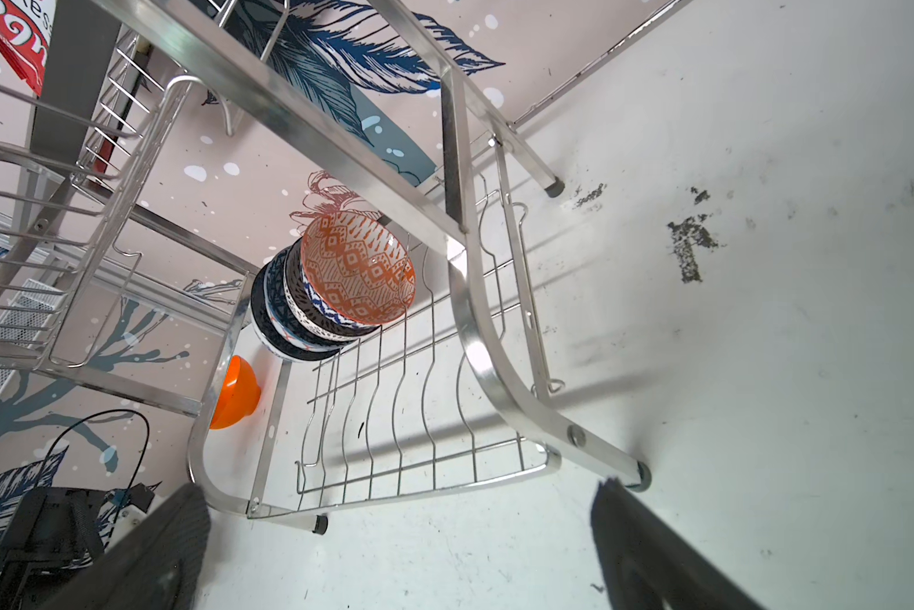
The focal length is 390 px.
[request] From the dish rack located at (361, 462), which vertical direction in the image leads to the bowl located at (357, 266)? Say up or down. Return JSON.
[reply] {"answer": "up"}
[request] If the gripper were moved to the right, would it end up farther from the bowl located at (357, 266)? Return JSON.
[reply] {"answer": true}
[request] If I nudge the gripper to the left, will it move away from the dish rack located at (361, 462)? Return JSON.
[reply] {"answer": false}
